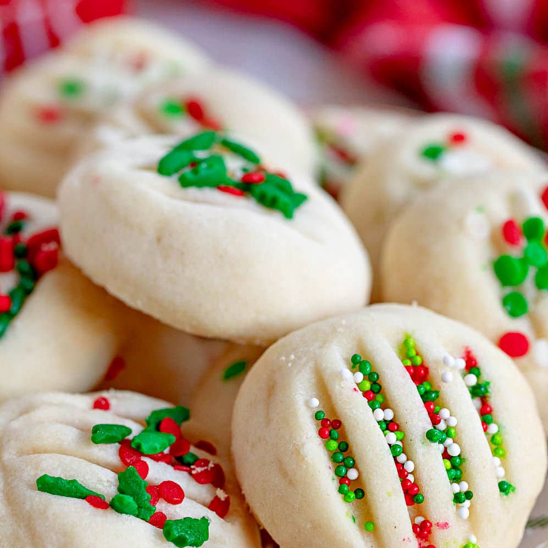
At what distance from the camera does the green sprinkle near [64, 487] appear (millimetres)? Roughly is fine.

about 216 mm

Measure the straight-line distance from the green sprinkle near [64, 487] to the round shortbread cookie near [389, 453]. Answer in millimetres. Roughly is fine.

about 47 mm

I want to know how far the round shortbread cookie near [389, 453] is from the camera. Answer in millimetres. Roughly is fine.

about 223 mm

